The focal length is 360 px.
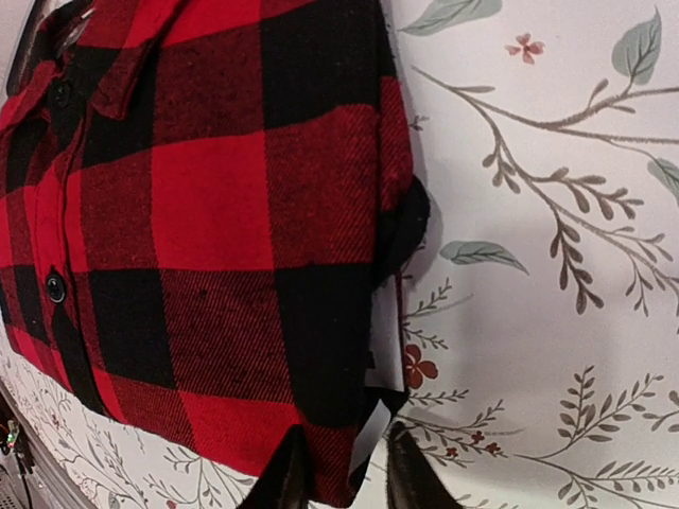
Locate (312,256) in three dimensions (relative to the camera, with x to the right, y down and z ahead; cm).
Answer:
(-0.7, 0.1, 8.5)

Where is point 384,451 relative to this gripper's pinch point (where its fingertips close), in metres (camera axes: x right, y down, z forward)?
(0.013, 0.013, 0.013)

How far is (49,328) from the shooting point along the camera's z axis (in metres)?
0.121

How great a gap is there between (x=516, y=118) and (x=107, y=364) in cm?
15.6

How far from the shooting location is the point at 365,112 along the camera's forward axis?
82 mm

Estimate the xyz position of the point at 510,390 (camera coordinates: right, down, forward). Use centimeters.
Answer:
(4.9, 4.0, 9.2)

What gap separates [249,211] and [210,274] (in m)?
0.020

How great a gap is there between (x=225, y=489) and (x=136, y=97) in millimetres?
169

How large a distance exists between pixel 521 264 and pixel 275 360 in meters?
0.071

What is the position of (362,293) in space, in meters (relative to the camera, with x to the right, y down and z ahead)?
(0.005, 0.009, 0.081)

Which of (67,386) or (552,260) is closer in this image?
(552,260)

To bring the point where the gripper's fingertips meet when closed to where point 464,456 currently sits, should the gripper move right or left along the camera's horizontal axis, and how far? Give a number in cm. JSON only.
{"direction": "right", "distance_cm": 3.7}

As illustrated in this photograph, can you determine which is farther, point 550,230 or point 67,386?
point 67,386

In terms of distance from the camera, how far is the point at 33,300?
0.413ft

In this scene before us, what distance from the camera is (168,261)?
0.098 metres

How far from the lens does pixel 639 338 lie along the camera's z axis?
7.6 centimetres

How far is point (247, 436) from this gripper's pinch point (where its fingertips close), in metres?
0.029

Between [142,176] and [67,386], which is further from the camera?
[67,386]

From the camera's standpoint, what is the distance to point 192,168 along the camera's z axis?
0.096 m

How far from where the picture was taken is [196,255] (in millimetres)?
95

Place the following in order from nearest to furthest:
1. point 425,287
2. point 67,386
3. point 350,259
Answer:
point 350,259 → point 425,287 → point 67,386

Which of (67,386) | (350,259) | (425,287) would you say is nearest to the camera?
(350,259)

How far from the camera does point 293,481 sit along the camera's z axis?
6.9cm

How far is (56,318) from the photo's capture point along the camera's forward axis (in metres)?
0.116

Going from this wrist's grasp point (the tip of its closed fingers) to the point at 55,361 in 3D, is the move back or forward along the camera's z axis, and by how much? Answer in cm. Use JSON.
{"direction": "forward", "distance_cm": 3.2}

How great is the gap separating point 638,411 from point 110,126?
19.5 cm

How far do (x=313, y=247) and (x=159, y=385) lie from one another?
0.069 meters
